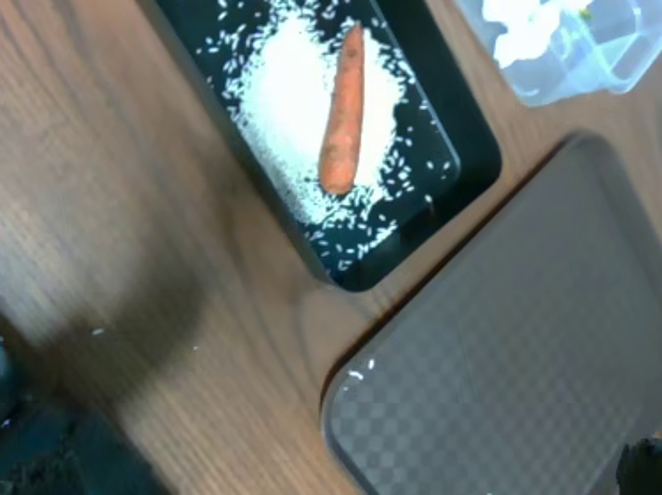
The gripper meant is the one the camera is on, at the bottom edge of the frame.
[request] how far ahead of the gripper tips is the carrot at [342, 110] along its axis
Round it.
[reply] 34 centimeters
